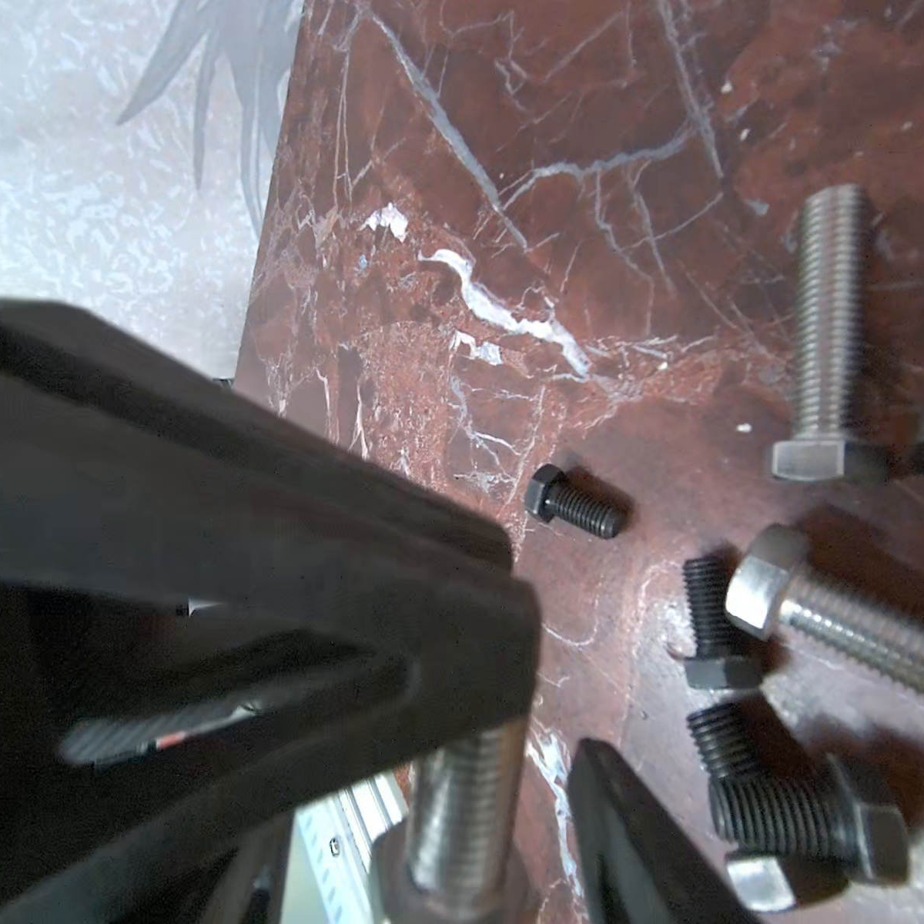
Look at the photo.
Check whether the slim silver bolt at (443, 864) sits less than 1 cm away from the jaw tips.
no
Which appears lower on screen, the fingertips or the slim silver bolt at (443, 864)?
the slim silver bolt at (443, 864)
